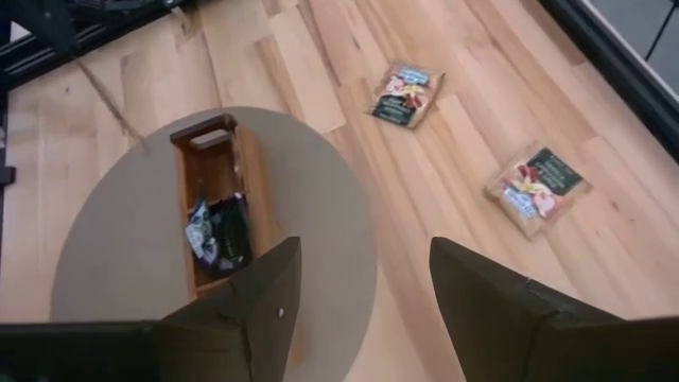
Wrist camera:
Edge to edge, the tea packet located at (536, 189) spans 3 inches.
